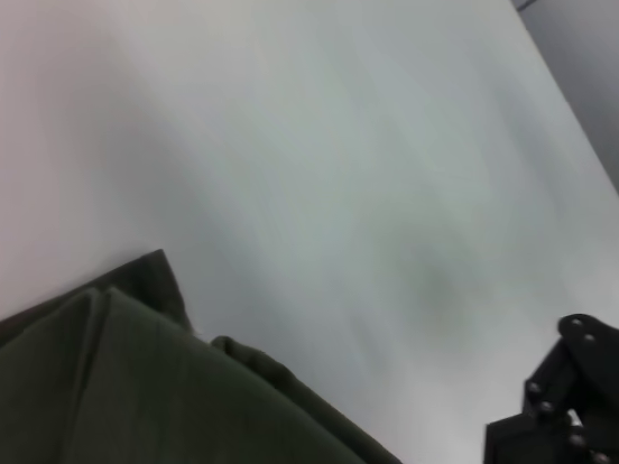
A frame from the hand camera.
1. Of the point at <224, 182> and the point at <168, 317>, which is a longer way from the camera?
The point at <224, 182>
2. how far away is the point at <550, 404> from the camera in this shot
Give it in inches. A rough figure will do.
10 inches
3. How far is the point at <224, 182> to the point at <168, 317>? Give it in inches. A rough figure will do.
3 inches
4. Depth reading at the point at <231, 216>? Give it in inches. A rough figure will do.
13 inches
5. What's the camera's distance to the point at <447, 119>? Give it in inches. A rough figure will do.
19 inches
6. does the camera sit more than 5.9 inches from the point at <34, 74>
Yes
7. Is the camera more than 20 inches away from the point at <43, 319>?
No
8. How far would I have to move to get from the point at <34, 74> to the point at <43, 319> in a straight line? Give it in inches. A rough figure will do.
4 inches
